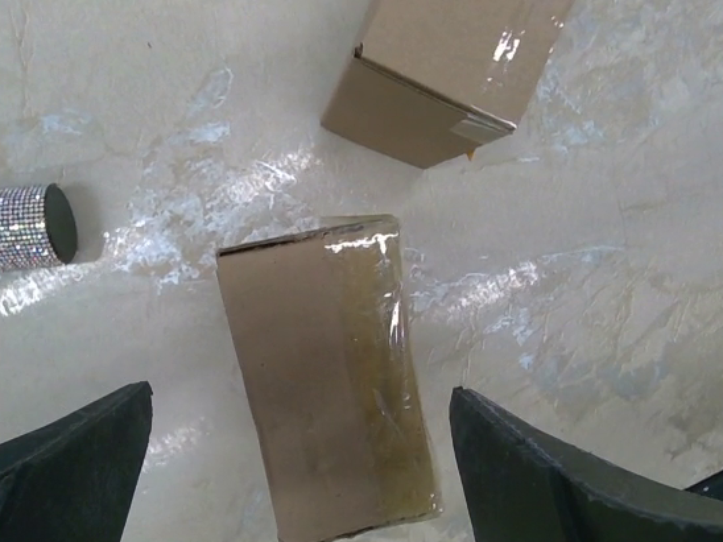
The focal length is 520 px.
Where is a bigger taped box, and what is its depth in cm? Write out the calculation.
Position in the image: (447, 62)
Edges: (365, 23), (532, 94)
Size in pixels = √((532 − 365)² + (94 − 23)²) = 181 px
Actual size ≈ 6.1 cm
Depth = focal length × actual size / size in pixels = 520 × 6.1 / 181 = 17.5 cm
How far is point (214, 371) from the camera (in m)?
0.278
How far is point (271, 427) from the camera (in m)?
0.178
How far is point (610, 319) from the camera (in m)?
0.296
